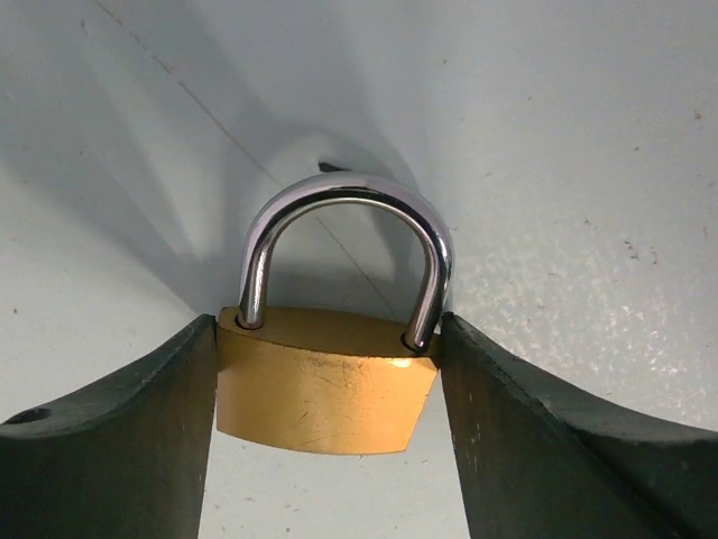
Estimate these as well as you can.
The width across the brass padlock works out to 5.4 centimetres.
In camera coordinates, the brass padlock has a depth of 12.8 centimetres.
Judging from the image, the brass padlock is about 7.8 centimetres long.
Looking through the camera, the steel shackle is about 11.7 centimetres away.
